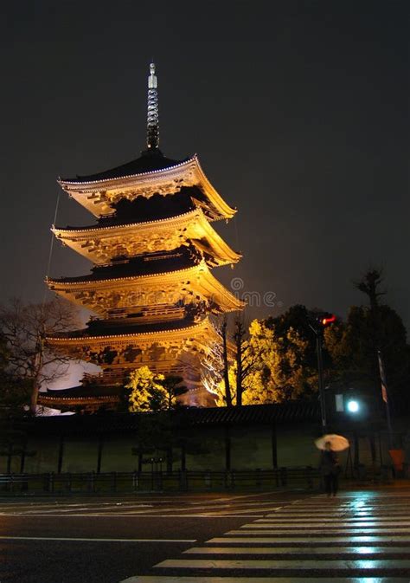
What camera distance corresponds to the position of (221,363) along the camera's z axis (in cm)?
3709

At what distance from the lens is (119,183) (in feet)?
125

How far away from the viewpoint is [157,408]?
2598 centimetres

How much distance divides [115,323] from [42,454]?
10.2 metres

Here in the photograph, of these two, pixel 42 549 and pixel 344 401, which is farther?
pixel 344 401

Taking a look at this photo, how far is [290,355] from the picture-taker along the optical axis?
38.0 metres

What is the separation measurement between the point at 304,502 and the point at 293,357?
23.8 meters

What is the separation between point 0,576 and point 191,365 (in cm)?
2860

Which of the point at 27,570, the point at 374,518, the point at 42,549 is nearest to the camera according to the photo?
the point at 27,570

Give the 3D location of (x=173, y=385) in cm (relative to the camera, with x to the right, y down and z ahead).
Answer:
(-163, 487, 2755)

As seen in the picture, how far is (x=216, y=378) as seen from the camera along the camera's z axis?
37.6m

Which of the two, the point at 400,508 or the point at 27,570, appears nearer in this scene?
the point at 27,570

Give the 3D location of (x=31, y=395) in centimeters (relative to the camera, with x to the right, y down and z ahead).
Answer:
(-1254, 751, 3856)

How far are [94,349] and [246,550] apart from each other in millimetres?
29955

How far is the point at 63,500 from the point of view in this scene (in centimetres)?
1975

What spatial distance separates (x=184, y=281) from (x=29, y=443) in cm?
1366

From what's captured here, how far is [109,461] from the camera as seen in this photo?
28.0 meters

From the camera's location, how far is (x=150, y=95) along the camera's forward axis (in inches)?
1973

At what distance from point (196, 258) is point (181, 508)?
2397 centimetres

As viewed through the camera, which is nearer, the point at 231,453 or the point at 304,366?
the point at 231,453

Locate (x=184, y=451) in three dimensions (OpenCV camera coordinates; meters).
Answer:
(-0.98, 7.73, 25.75)

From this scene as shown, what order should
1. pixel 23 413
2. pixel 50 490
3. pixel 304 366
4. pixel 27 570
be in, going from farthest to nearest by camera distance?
1. pixel 304 366
2. pixel 23 413
3. pixel 50 490
4. pixel 27 570

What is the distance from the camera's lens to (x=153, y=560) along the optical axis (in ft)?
21.3
